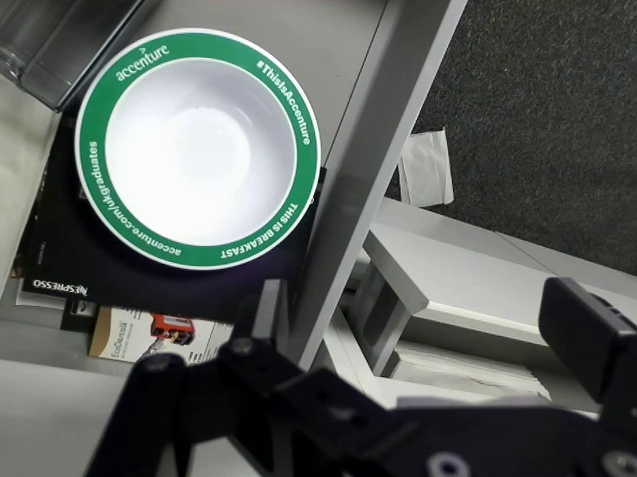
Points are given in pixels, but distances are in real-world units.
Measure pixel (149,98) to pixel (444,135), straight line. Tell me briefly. Just about 0.976 m.
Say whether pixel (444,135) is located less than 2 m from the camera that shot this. Yes.
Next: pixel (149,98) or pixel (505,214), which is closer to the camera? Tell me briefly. Going with pixel (149,98).
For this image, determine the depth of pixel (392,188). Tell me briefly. Approximately 1.219 m.
